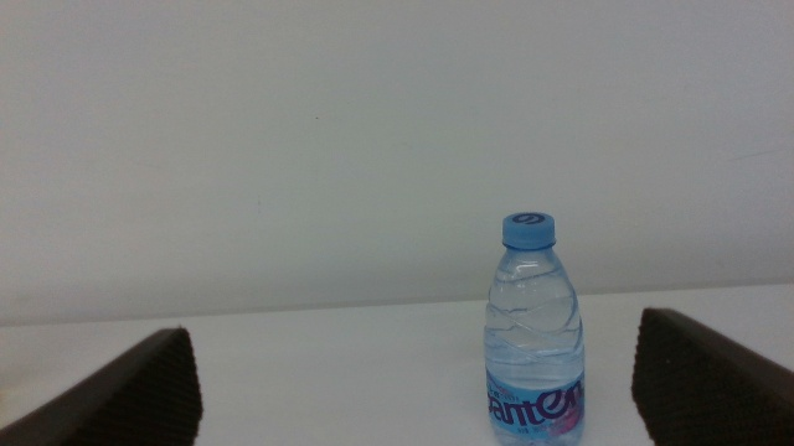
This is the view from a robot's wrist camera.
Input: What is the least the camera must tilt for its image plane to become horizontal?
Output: 70 deg
